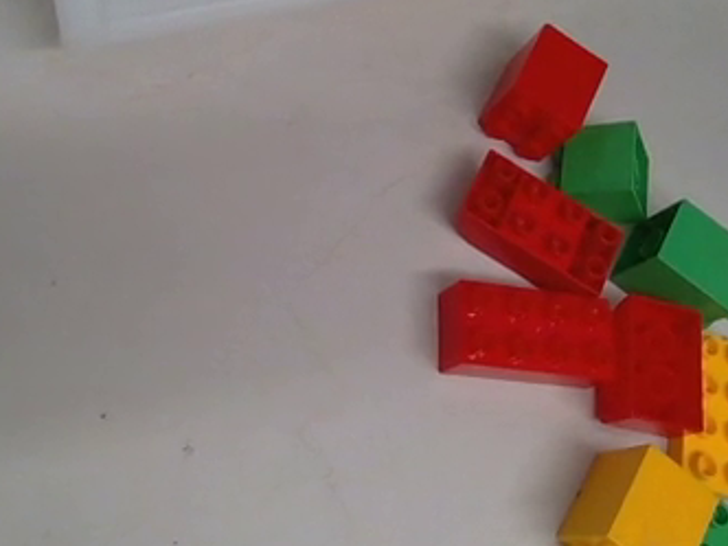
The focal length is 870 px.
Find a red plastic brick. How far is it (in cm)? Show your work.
Location: (518, 220)
Edges: (471, 190), (609, 275)
Apparent size = √((609 - 471)² + (275 - 190)²) = 162 px
Physical size ≈ 6.4 cm
Distance from the camera = focal length · physical size / apparent size = 870 · 6.4 / 162 = 34.4 cm
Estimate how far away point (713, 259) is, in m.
0.334
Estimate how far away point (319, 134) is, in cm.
34.0
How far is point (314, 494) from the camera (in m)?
0.294
